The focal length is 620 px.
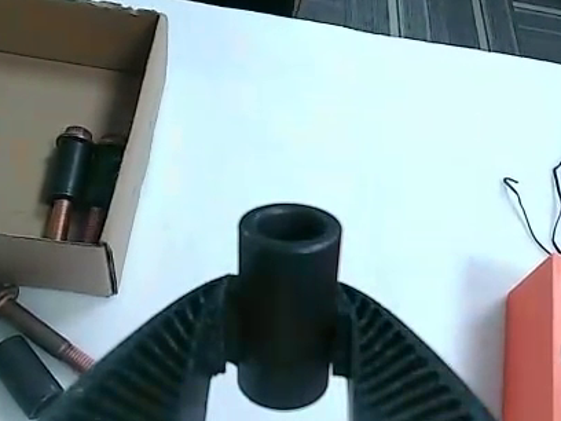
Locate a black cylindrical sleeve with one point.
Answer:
[289,271]

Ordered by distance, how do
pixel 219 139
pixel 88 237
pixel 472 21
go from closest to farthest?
pixel 88 237 → pixel 219 139 → pixel 472 21

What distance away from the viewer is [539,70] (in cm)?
43.9

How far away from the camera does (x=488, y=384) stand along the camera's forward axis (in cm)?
31.2

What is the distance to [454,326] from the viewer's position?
0.326 metres

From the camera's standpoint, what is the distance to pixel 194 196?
0.345m

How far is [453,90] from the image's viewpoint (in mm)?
417

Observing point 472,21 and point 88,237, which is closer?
point 88,237

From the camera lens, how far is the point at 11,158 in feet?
1.113

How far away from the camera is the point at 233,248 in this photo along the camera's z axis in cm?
33.2

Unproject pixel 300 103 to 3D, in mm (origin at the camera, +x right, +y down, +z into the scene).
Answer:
(13, -67, 391)

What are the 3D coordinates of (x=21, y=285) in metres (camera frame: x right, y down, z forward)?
(-0.124, 0.036, 0.303)

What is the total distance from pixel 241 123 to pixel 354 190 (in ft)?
0.262

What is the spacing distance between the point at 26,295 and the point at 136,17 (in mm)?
160

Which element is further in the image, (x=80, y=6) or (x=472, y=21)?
(x=472, y=21)

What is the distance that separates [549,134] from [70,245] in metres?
0.311

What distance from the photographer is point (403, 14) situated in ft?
4.547

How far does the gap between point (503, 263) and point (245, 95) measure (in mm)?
185
